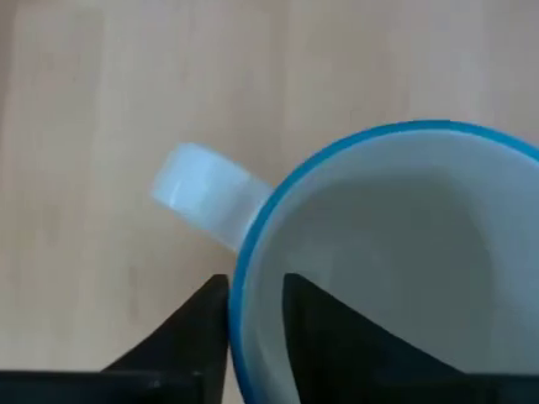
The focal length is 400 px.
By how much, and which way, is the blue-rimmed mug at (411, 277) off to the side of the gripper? Right: 57 mm
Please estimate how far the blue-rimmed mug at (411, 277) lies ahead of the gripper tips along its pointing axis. About 26 mm
